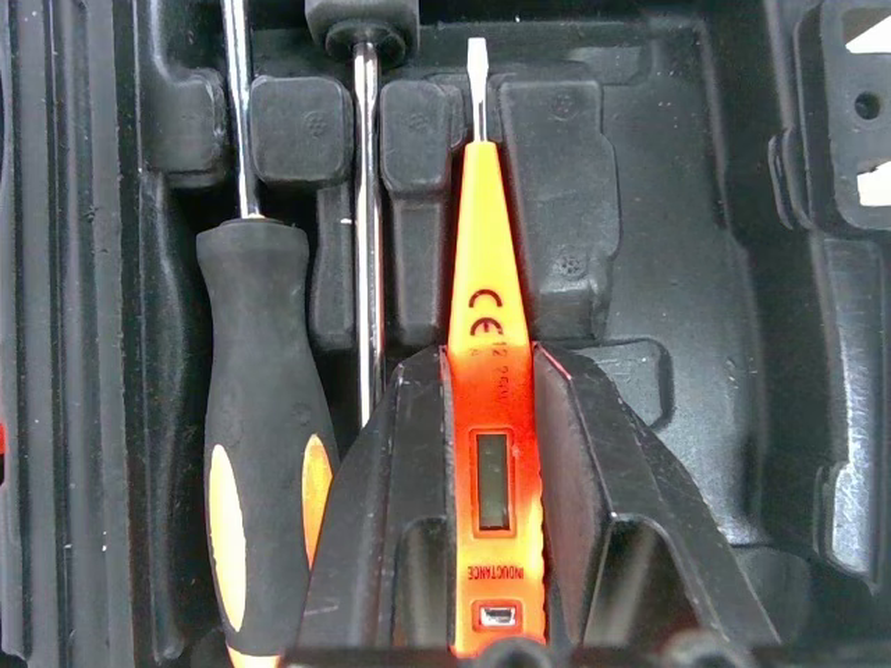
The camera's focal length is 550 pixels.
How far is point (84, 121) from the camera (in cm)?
9.1
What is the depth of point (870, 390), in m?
0.099
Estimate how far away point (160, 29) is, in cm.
9.7
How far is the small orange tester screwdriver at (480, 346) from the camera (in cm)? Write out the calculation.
Physical span ≈ 1.4 cm
Opposite edges: (446, 347), (529, 345)
Span in pixels = √((529 − 446)² + (347 − 345)²) = 83 px
Depth = focal length × physical span / span in pixels = 550 × 1.4 / 83 = 9.3 cm
